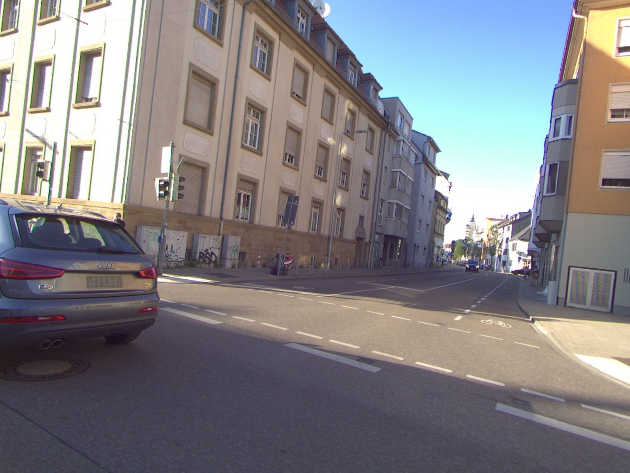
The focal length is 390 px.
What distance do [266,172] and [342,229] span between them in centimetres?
957

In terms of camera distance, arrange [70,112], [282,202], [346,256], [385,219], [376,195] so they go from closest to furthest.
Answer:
[70,112] → [282,202] → [346,256] → [376,195] → [385,219]

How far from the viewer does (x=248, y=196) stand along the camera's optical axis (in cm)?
1881

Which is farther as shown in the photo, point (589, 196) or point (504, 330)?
point (589, 196)

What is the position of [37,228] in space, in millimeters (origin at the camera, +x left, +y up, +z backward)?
(2497, 69, -3526)

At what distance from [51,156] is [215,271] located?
763cm

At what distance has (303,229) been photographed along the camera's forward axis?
22.8 meters

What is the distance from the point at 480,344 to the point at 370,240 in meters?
24.0

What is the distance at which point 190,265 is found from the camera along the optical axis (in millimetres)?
15397

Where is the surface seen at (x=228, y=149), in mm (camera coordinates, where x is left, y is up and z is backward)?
(3733, 3609, -16940)

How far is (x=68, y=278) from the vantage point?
338 cm

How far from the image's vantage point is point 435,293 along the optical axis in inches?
702

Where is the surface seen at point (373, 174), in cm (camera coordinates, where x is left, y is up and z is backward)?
(-478, 485, -3156)

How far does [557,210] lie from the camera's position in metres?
19.6

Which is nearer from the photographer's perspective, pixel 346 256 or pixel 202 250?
pixel 202 250

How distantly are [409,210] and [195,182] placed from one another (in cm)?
2682

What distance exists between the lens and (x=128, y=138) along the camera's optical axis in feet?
43.4

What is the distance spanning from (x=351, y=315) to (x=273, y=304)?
194 cm

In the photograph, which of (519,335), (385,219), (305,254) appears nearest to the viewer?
(519,335)

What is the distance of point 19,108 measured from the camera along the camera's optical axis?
16.6 meters

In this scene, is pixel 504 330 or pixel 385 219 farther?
pixel 385 219

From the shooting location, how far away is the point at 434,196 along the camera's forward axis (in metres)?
51.4

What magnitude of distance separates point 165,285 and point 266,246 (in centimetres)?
1570
